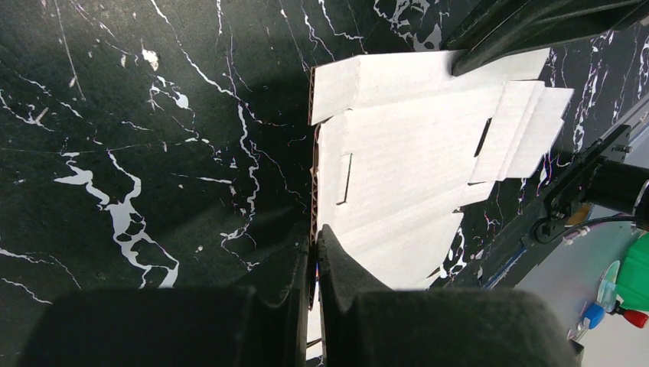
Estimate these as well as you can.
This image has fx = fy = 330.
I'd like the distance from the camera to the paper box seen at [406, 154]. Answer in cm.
roughly 19.4 centimeters
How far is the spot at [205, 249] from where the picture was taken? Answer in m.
roughly 0.190 meters
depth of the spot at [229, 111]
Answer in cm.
roughly 17.2 centimeters
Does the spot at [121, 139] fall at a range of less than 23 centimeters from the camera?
yep
